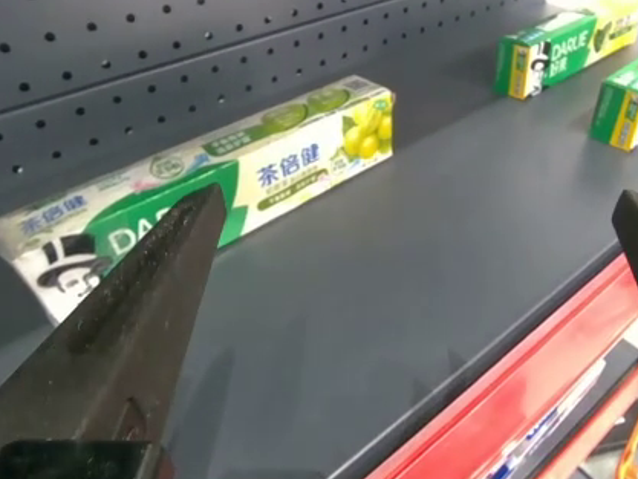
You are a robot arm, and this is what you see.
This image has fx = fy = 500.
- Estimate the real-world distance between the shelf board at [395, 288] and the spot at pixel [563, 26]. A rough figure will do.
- 30 centimetres
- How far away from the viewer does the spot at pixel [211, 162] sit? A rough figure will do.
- 28 centimetres
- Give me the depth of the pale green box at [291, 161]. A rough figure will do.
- 30 centimetres
